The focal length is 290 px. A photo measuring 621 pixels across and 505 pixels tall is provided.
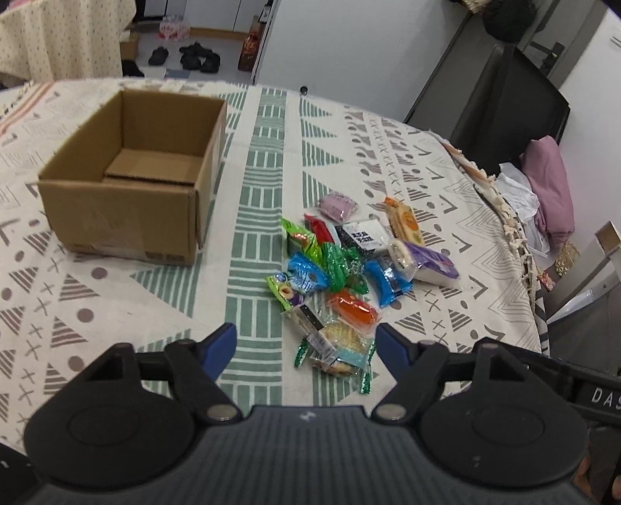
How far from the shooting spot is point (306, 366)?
0.821ft

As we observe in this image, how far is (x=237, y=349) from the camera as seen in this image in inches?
9.46

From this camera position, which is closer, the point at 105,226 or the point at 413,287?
the point at 105,226

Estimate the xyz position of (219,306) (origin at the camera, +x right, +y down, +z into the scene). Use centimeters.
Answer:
(-8.1, 4.4, 25.7)

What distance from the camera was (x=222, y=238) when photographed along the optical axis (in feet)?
0.99

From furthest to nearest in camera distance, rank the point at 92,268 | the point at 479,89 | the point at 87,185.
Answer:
1. the point at 479,89
2. the point at 92,268
3. the point at 87,185

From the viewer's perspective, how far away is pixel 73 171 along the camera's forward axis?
8.29 inches

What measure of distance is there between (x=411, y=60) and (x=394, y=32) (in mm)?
195

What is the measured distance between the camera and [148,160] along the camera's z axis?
13.04 inches

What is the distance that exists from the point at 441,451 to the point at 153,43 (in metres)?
2.63

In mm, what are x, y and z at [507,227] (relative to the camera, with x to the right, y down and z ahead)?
(359, -55, 425)

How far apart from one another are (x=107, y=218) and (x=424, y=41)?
1.66 meters

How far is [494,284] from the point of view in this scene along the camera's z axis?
39.9 centimetres

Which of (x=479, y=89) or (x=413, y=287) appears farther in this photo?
(x=479, y=89)

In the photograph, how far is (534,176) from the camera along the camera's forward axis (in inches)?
23.28

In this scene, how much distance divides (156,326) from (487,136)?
78.5 centimetres

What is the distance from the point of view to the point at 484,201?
19.41 inches

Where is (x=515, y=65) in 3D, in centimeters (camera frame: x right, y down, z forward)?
(52.3, -48.2, 45.4)

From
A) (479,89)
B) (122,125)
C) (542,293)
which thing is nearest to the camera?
(122,125)

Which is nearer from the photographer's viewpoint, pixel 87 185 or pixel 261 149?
pixel 87 185

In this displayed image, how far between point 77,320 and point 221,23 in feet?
8.87

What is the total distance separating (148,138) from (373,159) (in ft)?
1.23

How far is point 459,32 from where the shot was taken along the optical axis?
1.03 m
